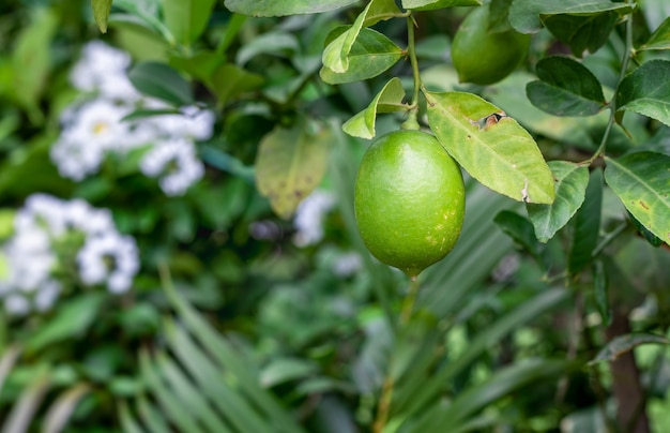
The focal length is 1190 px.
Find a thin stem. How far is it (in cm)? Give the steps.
Location: (618, 84)
Edge pixels: (590, 163), (633, 0)
Apparent span = √((633 - 590)² + (163 - 0)²) = 169 px
Real span ≈ 7.3 cm
Distance = focal length × real span / apparent span = 1190 × 7.3 / 169 = 51.4 cm
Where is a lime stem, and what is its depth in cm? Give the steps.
Location: (415, 74)
Edge pixels: (410, 14), (413, 129)
Apparent span = √((413 - 410)² + (129 - 14)²) = 115 px
Real span ≈ 4.6 cm
Distance = focal length × real span / apparent span = 1190 × 4.6 / 115 = 47.6 cm
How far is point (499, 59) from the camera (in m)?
0.524
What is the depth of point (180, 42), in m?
0.635
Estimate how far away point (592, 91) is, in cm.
51.3
